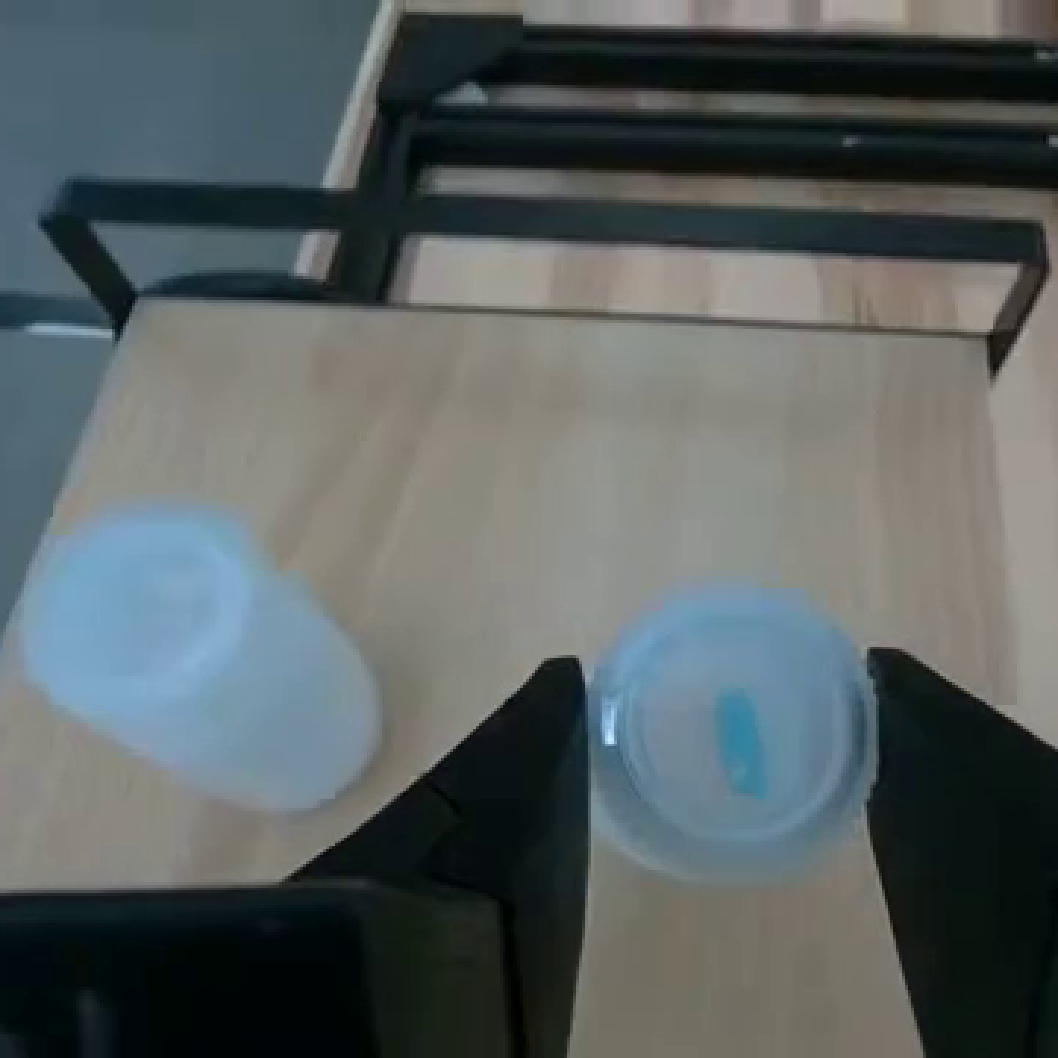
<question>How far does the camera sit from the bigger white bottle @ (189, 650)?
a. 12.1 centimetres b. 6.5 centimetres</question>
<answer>a</answer>
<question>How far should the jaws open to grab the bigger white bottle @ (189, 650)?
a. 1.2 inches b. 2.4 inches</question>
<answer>a</answer>
